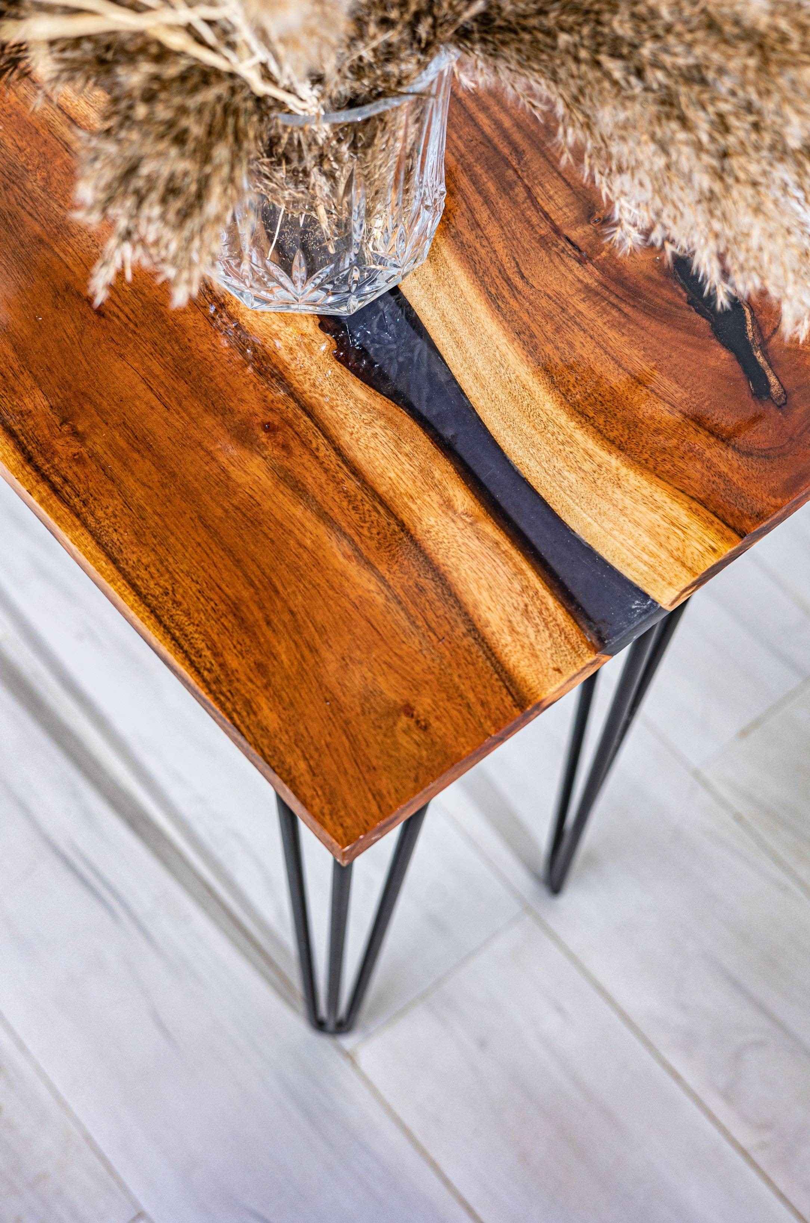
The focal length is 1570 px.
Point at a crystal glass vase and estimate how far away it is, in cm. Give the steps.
Pixel: (348, 208)
Edge pixels: (252, 308), (453, 56)
Size in pixels = sqrt((453 - 252)^2 + (308 - 56)^2) = 322 px
True size ≈ 18.9 cm
Distance = focal length * true size / size in pixels = 1570 * 18.9 / 322 = 92.2 cm
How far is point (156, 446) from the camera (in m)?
0.940
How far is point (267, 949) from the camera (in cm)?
140.8
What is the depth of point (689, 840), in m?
1.482
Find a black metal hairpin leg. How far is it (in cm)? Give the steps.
Pixel: (607, 742)
Edge pixels: (546, 882), (683, 603)
Size in pixels = sqrt((683 - 546)^2 + (882 - 603)^2) = 311 px
True size ≈ 24.4 cm
Distance = focal length * true size / size in pixels = 1570 * 24.4 / 311 = 123.2 cm
